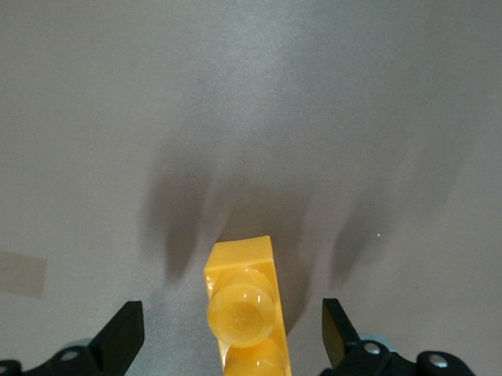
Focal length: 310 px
**Question:** How far apart are the fingertips and the yellow block? Report lengths in cm.
**Answer:** Approximately 5.2 centimeters.

